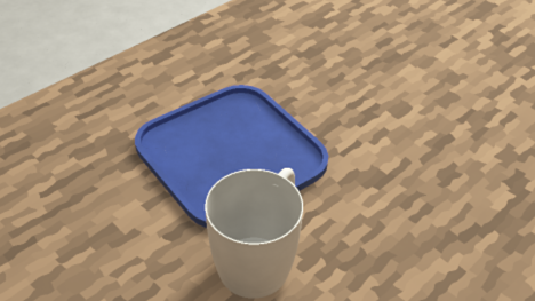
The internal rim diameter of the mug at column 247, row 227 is 81 mm.
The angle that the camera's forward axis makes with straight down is 45°.
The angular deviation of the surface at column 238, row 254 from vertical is 1°.
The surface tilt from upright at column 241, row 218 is 7°.
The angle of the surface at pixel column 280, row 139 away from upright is 90°.
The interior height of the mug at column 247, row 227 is 90 mm.
